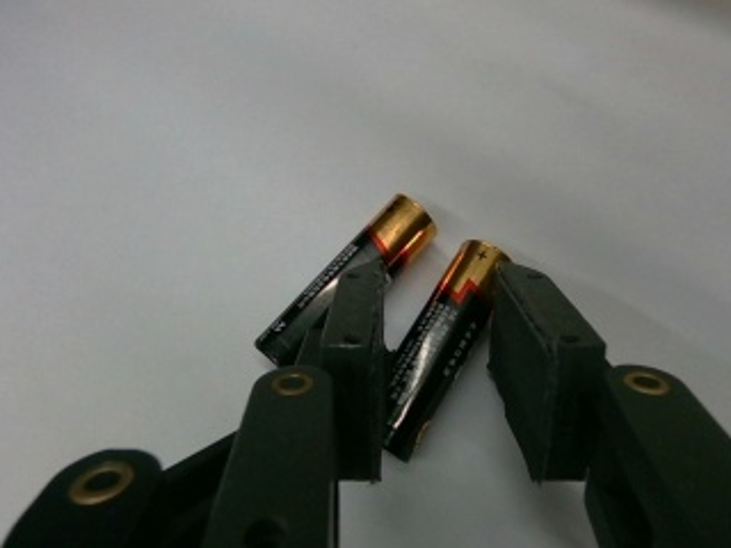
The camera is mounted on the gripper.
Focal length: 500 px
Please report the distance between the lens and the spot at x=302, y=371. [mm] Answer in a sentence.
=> The distance between the camera and the spot at x=302, y=371 comes out to 71 mm.
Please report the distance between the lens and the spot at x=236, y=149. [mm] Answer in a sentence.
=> The distance between the camera and the spot at x=236, y=149 comes out to 152 mm.
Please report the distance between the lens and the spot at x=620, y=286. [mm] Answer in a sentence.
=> The distance between the camera and the spot at x=620, y=286 comes out to 111 mm.
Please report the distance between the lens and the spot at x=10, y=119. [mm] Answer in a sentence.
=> The distance between the camera and the spot at x=10, y=119 comes out to 178 mm.
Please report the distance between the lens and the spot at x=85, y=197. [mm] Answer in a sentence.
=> The distance between the camera and the spot at x=85, y=197 comes out to 155 mm.
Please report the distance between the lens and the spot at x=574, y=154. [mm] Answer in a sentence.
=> The distance between the camera and the spot at x=574, y=154 comes out to 129 mm.
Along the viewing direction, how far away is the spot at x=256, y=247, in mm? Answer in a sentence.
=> Seen from the camera, the spot at x=256, y=247 lies at a depth of 135 mm.
